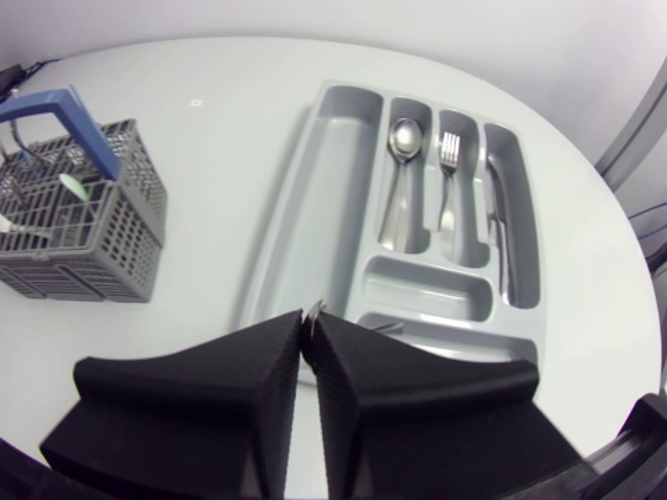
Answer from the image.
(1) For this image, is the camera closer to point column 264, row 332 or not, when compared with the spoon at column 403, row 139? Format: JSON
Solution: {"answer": true}
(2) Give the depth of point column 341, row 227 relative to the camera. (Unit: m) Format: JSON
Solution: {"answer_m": 0.338}
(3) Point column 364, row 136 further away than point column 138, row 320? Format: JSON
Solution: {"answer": true}
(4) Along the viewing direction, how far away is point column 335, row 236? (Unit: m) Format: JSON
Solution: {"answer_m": 0.333}
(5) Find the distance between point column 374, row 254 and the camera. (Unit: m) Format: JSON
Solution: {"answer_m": 0.276}
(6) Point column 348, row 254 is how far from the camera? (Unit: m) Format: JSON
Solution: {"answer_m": 0.323}
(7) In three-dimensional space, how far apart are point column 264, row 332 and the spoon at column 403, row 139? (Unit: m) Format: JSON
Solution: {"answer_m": 0.366}
